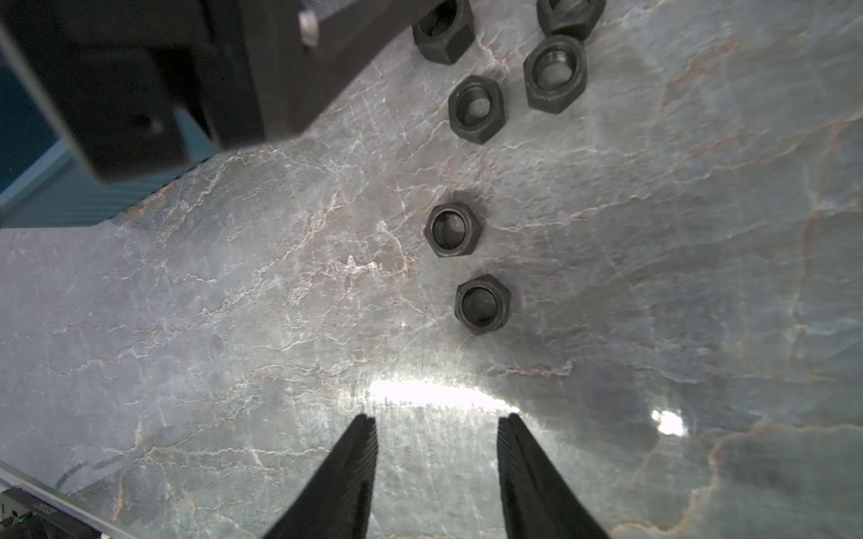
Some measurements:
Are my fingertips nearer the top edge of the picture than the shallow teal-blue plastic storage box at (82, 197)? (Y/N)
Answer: N
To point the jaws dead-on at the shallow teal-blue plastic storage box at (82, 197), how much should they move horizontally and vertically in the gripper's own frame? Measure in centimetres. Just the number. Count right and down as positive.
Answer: (-22.1, -3.8)
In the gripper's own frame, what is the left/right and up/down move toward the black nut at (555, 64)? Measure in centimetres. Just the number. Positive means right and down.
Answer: (4.6, -10.0)
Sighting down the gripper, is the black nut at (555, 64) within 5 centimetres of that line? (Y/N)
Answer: N
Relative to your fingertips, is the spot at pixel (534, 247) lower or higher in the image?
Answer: higher
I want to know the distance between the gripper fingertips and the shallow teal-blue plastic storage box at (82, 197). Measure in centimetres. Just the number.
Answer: 25.5
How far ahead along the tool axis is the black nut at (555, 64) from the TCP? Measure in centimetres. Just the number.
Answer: 7.2
